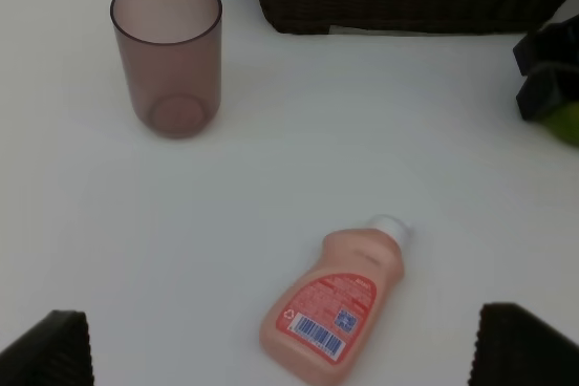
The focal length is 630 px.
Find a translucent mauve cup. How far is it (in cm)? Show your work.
Position in the image: (168, 54)
Edge pixels: (121, 55), (220, 55)
Span in pixels = 220 - 121 = 99 px
Physical span: about 6.4 cm
Depth = focal length * physical span / span in pixels = 630 * 6.4 / 99 = 40.7 cm
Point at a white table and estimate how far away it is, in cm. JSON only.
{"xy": [28, 231], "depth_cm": 41.5}
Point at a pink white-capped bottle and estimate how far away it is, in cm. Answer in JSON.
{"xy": [336, 303], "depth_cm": 36.3}
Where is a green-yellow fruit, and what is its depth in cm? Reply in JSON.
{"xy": [575, 122], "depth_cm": 44.8}
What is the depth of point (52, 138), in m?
0.459
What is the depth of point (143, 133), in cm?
46.6
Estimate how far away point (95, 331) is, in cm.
37.9
